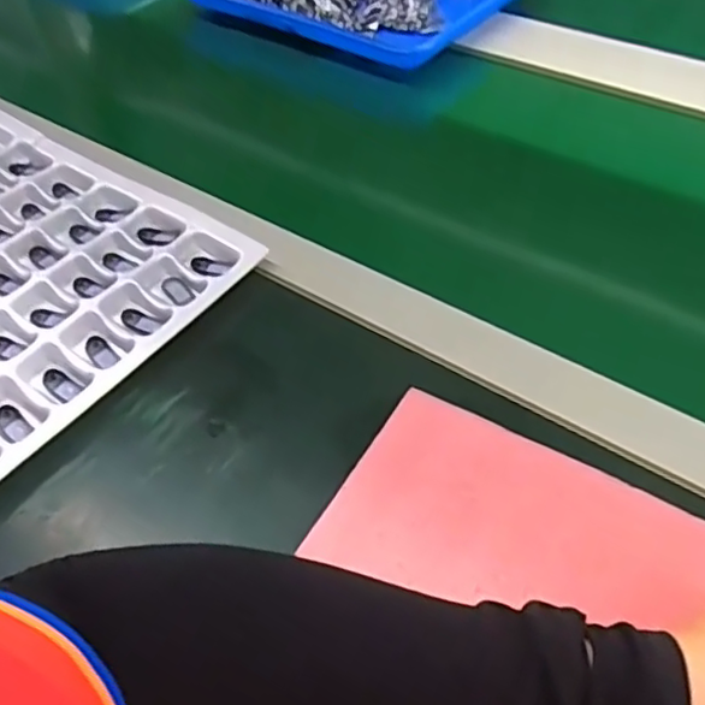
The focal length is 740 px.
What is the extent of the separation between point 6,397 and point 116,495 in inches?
4.12

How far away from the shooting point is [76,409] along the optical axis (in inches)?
16.68

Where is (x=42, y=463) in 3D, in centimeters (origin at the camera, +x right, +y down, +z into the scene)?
(-16.8, 6.0, 40.8)

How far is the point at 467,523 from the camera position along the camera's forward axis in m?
0.356

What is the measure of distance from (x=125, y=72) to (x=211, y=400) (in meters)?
0.983

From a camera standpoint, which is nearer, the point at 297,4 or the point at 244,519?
the point at 244,519

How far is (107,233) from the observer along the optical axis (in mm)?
519

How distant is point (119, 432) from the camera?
0.418 metres

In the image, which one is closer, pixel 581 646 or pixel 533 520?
pixel 581 646

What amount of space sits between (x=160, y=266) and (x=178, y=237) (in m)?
0.027

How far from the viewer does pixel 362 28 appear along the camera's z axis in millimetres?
709

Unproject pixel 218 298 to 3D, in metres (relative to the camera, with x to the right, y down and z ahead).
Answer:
(-0.085, -0.034, 0.472)

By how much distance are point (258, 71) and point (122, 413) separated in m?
0.708

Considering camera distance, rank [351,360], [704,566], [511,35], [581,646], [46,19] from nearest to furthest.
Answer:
[581,646] → [704,566] → [351,360] → [511,35] → [46,19]

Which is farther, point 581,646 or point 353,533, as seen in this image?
point 353,533

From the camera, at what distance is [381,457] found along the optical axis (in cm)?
37.9

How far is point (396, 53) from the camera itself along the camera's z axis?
64.9 cm

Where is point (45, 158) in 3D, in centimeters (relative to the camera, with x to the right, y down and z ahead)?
(-25.5, -16.1, 61.7)

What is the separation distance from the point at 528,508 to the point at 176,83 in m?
1.000

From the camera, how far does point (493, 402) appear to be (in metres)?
0.404

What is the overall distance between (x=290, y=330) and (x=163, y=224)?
0.144 metres

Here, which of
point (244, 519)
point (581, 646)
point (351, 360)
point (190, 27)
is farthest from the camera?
point (190, 27)

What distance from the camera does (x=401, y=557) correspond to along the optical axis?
0.348 metres
